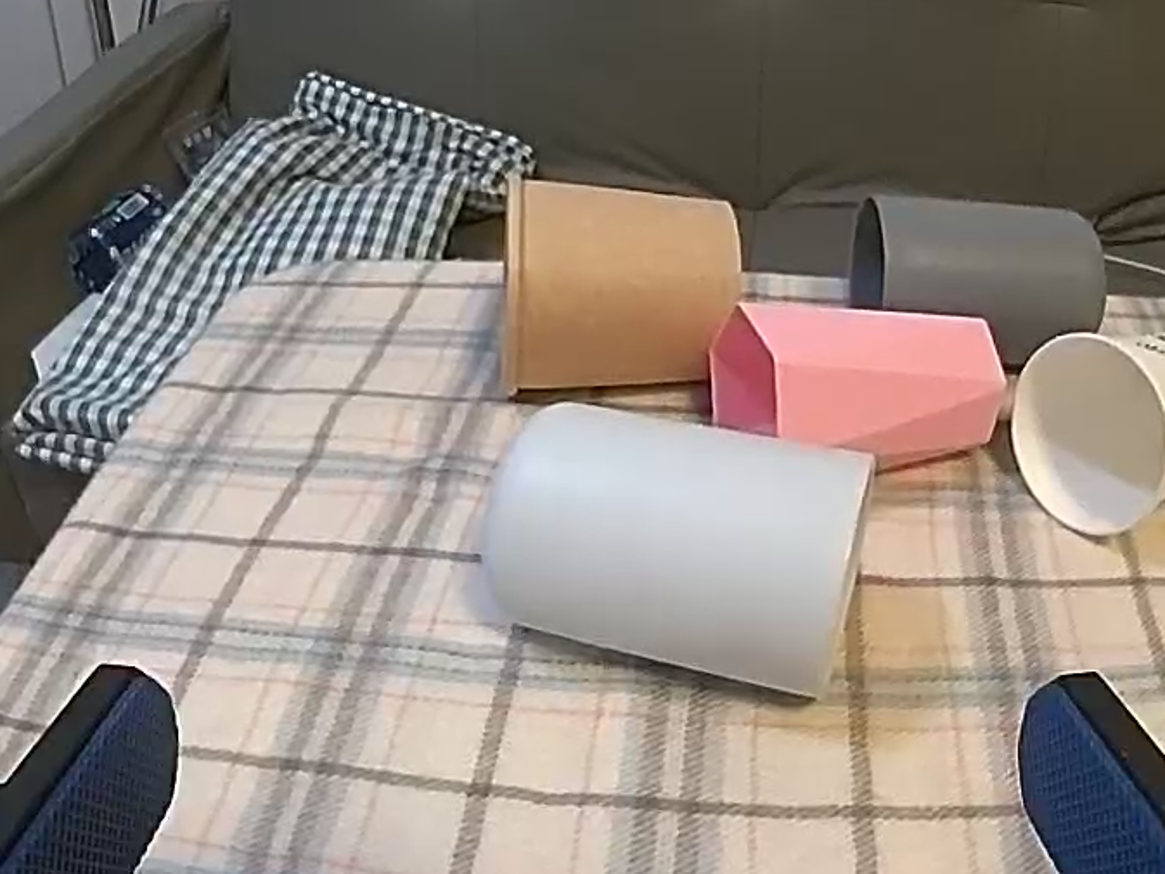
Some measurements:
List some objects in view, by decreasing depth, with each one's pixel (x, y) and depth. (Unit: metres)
checkered cloth: [348, 172], 1.008 m
dark gray cylindrical container: [1034, 274], 0.406 m
brown paper bucket: [605, 286], 0.389 m
white cylindrical container: [720, 552], 0.281 m

